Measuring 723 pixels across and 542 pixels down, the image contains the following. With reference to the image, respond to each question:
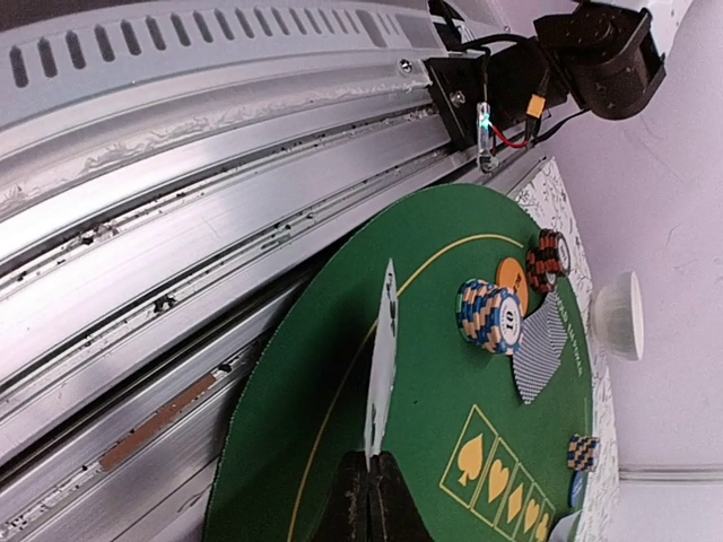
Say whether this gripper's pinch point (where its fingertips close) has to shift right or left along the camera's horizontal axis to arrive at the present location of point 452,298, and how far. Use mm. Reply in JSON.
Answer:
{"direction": "right", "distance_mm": 49}

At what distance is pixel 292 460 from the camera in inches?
5.13

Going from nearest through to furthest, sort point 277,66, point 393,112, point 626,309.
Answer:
1. point 277,66
2. point 393,112
3. point 626,309

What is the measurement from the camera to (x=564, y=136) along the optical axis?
0.466 m

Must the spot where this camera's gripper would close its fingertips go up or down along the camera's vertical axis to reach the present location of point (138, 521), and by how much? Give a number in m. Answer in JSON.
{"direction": "down", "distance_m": 0.030}

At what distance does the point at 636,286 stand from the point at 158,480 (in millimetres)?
559

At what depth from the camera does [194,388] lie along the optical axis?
121mm

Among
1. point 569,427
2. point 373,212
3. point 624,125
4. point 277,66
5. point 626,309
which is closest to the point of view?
point 277,66

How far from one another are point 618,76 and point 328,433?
281 millimetres

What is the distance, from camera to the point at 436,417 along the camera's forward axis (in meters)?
0.191

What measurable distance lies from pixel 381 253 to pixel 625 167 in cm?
45.0

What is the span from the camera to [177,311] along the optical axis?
0.377ft

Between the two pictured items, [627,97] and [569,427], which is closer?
[627,97]

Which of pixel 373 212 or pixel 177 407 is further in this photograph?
pixel 373 212

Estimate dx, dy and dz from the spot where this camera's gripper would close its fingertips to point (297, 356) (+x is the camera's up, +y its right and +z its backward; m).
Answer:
(0.019, -0.026, -0.048)

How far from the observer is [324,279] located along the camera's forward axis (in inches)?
6.16

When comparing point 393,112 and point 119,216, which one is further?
point 393,112

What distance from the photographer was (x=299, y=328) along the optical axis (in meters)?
0.144

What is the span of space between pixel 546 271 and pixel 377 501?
0.897 ft

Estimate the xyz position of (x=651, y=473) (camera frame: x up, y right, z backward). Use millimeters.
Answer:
(-425, 596, -561)

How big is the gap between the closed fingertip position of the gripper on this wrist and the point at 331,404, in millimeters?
56

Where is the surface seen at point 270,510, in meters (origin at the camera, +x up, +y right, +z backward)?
(-0.089, -0.034, -0.120)

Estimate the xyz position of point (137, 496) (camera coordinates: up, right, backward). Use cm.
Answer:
(-7.4, -7.3, -9.5)

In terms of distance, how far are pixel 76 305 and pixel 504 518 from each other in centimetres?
29.3

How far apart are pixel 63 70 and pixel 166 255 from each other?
0.251 feet

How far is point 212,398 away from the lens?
0.409 feet

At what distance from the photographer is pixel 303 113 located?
0.530ft
